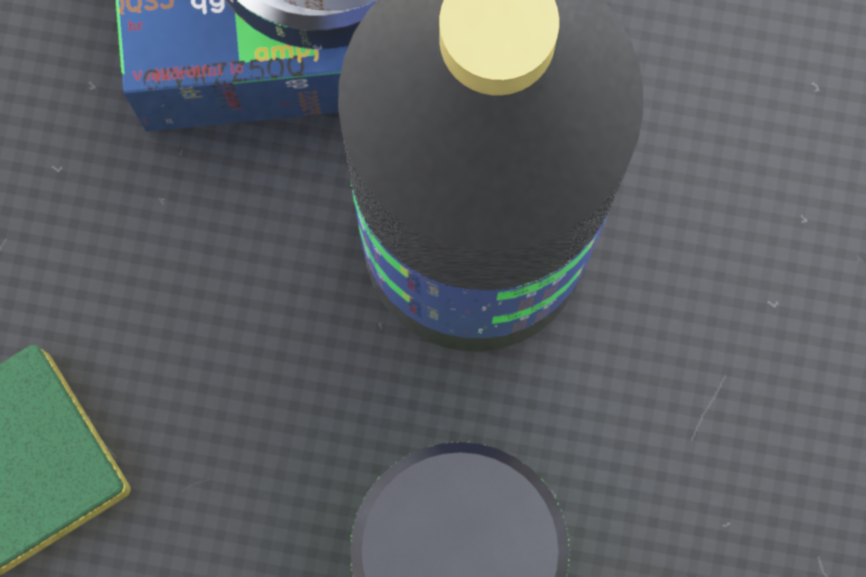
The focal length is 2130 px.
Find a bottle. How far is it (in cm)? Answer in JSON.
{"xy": [485, 157], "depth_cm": 57.3}
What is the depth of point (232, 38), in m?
0.79
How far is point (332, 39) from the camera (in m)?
0.77
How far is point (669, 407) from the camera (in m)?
0.83
